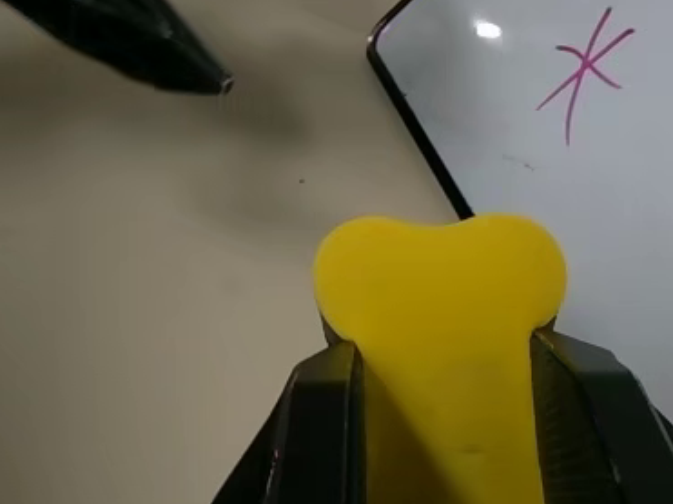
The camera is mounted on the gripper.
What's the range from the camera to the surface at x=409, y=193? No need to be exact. 10 in
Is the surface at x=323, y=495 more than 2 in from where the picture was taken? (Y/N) Y
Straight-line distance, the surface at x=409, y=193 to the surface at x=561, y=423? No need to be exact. 7 in
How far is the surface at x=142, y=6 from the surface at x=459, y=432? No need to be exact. 4 in
